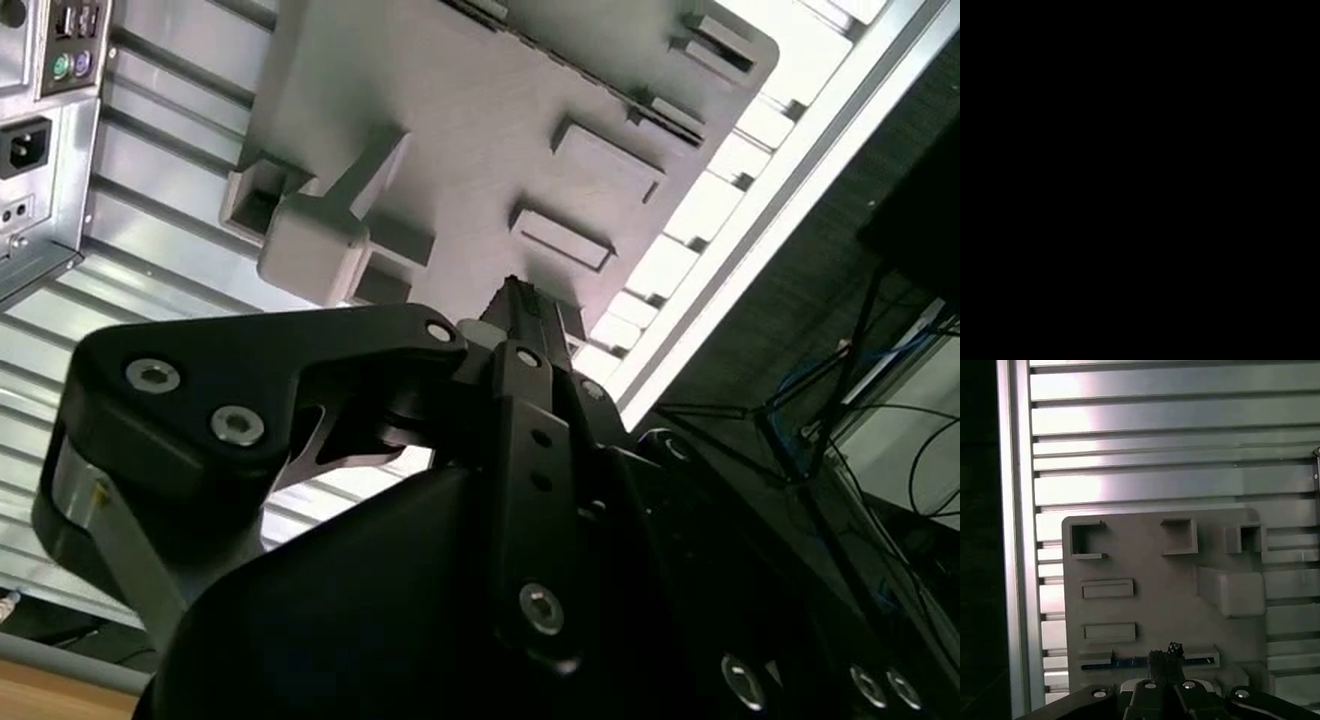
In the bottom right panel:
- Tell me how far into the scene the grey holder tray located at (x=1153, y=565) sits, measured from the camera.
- around 0.334 meters
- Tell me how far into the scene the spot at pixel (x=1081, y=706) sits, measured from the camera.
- around 0.097 meters
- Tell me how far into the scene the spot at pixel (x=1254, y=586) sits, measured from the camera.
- around 0.195 meters
